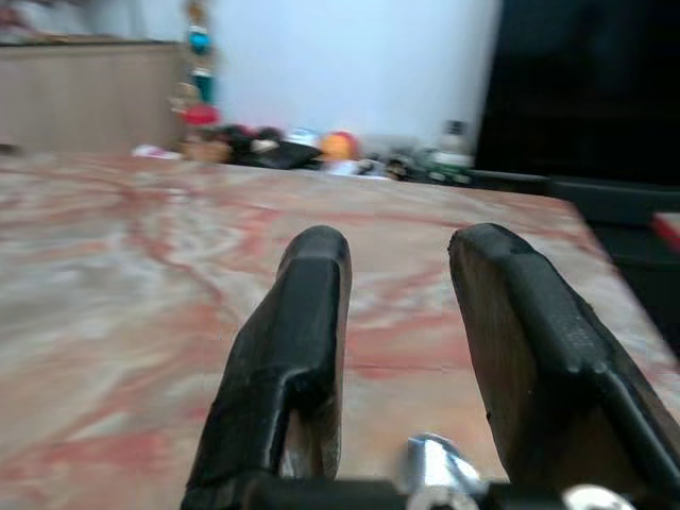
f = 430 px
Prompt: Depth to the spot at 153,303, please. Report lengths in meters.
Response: About 0.359 meters

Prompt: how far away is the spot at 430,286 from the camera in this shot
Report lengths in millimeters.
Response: About 397 millimeters

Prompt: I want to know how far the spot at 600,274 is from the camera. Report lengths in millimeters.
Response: About 440 millimeters

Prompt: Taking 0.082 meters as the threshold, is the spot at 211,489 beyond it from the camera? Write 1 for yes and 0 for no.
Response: 0

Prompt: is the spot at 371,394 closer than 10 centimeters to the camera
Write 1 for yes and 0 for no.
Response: 0

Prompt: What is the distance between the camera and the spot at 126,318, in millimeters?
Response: About 339 millimeters

